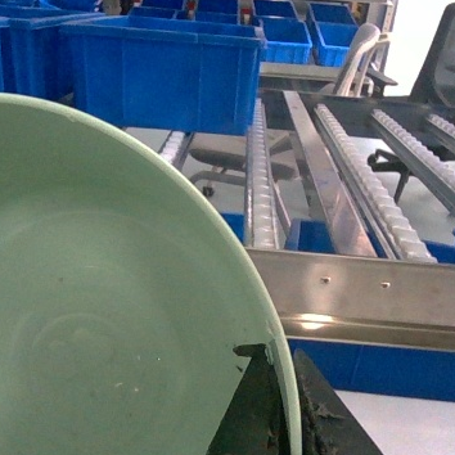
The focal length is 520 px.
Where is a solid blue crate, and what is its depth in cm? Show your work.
Location: (129, 66)
Opposite edges: (76, 68), (257, 80)
Size in pixels = sqrt((257 - 76)^2 + (80 - 68)^2) = 181 px
True size ≈ 31.3 cm
Depth = focal length * true size / size in pixels = 520 * 31.3 / 181 = 89.9 cm
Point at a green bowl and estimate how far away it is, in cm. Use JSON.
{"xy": [35, 303], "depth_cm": 13.4}
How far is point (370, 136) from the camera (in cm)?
129.8
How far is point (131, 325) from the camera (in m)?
0.13
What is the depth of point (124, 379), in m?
0.13
